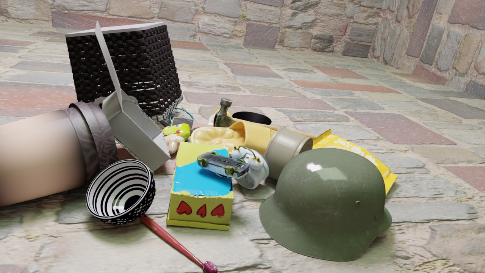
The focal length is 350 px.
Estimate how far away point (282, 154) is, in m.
0.793
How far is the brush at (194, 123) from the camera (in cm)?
98.7
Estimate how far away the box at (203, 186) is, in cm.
72.2
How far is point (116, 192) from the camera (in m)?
0.598
